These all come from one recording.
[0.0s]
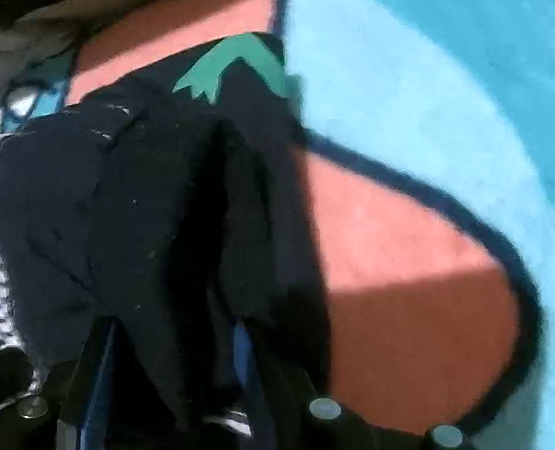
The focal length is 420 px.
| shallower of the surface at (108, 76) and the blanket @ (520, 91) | The blanket @ (520, 91) |
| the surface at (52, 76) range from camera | 9.0 inches |
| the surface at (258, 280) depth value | 4.5 inches |
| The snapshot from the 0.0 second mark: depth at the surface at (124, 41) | 8.5 inches |
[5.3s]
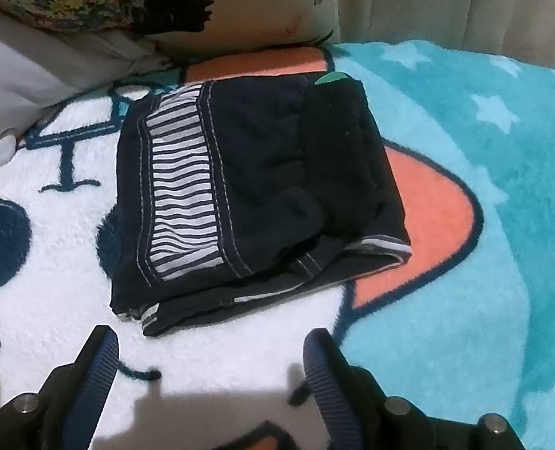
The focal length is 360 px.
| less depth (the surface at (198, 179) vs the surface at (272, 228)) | The surface at (272, 228) |
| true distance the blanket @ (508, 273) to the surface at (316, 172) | 6.0 inches |
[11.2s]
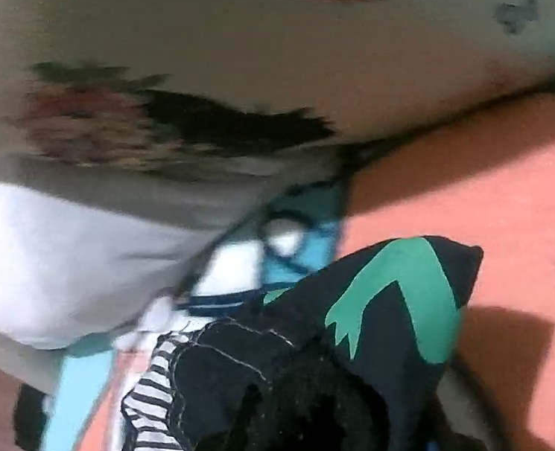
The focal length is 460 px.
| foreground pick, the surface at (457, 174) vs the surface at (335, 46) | The surface at (335, 46) |
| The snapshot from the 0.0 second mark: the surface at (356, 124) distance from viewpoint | 6.3 inches |
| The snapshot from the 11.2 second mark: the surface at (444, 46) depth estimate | 6.3 inches |
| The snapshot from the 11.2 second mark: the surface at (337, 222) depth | 10.2 inches |
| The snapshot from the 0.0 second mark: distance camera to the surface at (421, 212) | 5.6 inches |
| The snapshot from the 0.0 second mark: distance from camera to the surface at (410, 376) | 5.0 inches |
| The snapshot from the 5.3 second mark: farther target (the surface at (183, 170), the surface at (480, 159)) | The surface at (480, 159) |
